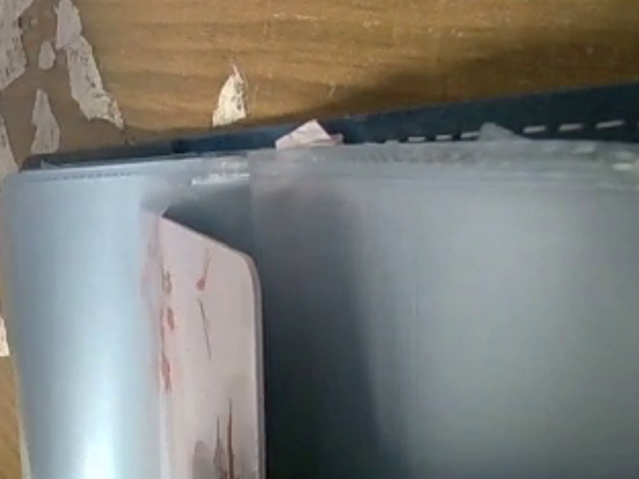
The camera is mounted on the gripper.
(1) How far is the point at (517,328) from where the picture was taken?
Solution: 7.3 centimetres
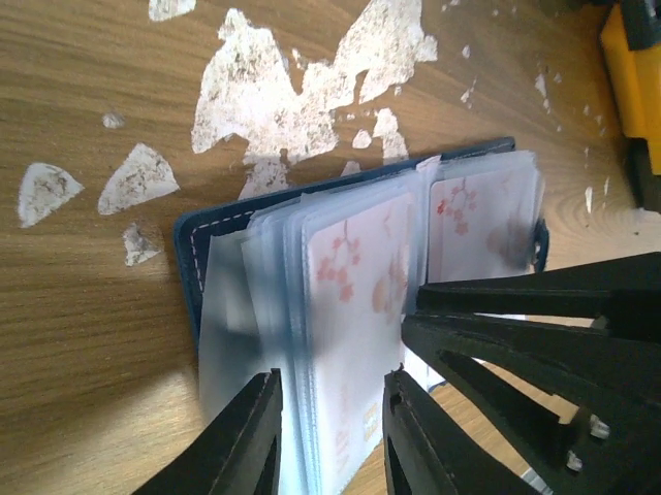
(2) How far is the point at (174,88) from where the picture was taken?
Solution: 8.7 centimetres
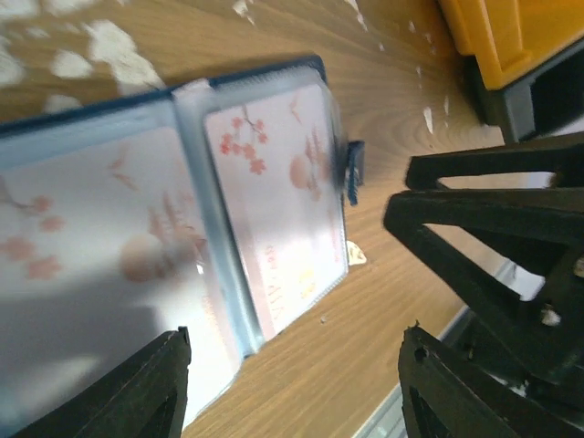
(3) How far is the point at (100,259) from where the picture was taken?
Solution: 8.3 centimetres
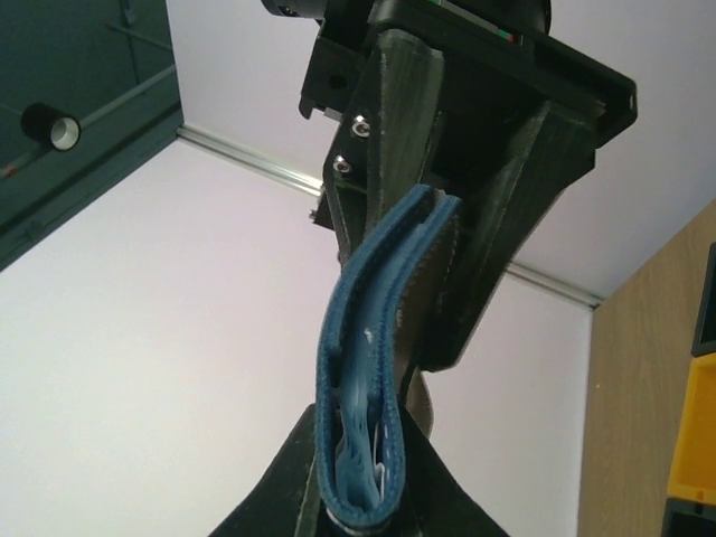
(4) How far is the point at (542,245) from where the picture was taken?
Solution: 82.6 centimetres
